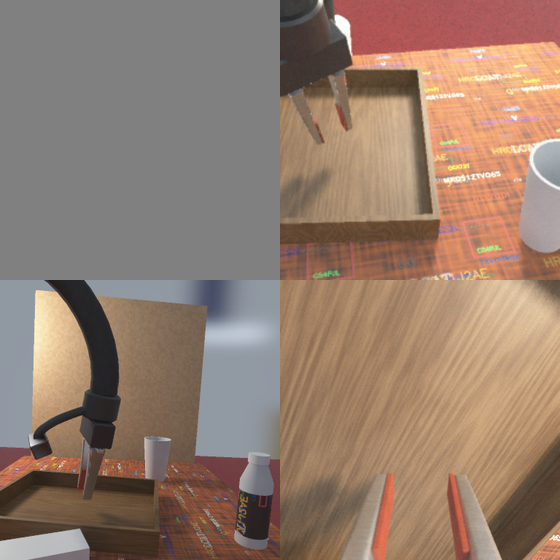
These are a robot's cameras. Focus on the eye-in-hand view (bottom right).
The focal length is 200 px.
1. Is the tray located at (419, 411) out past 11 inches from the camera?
nope
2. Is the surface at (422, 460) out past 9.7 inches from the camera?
nope
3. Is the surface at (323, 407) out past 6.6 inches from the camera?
nope
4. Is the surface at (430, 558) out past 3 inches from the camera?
yep
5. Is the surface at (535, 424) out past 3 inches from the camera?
yep
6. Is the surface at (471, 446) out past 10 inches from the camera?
nope
